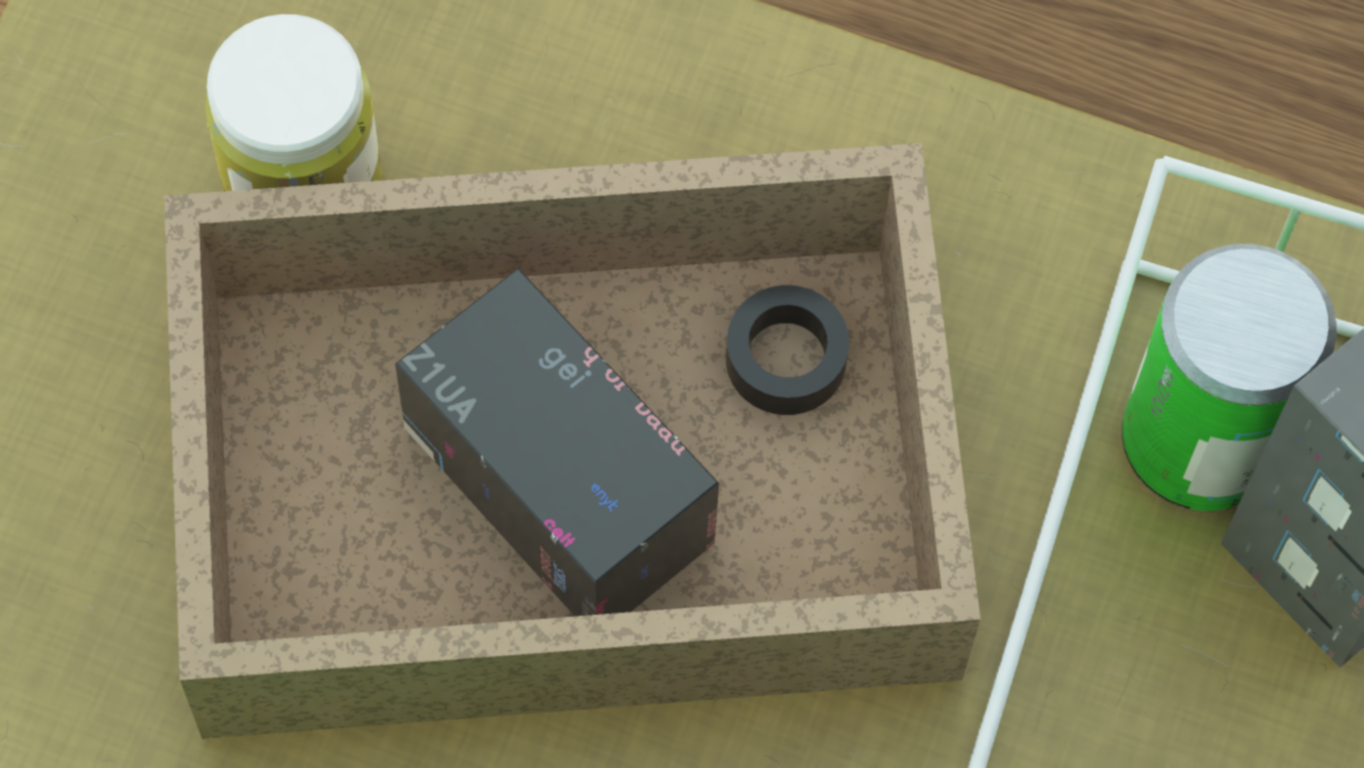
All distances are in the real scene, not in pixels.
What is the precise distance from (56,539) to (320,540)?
0.346 feet

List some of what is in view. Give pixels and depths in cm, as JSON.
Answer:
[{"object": "can", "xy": [1223, 371], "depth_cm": 131.2}, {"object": "box", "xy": [557, 450], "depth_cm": 134.9}]

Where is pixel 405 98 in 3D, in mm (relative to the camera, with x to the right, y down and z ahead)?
(-117, -120, 1486)

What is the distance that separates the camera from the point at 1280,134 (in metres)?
2.230

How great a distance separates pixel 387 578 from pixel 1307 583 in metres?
0.362

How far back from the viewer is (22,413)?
56.24 inches

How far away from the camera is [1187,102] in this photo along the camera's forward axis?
2.238 metres

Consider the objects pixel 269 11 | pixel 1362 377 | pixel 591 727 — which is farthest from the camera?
pixel 269 11

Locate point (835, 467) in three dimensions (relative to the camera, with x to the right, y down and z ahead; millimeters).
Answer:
(62, 34, 1423)

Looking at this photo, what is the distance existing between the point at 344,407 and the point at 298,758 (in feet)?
0.484

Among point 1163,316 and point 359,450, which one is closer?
point 1163,316

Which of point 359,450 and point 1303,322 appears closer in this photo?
point 1303,322

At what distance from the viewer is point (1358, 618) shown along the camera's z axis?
1349 millimetres

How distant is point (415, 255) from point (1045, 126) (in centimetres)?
27.5

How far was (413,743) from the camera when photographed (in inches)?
54.26

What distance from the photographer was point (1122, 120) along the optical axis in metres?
2.232

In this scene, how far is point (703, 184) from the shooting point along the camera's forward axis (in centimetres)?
139.0

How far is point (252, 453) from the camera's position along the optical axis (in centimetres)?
142.0
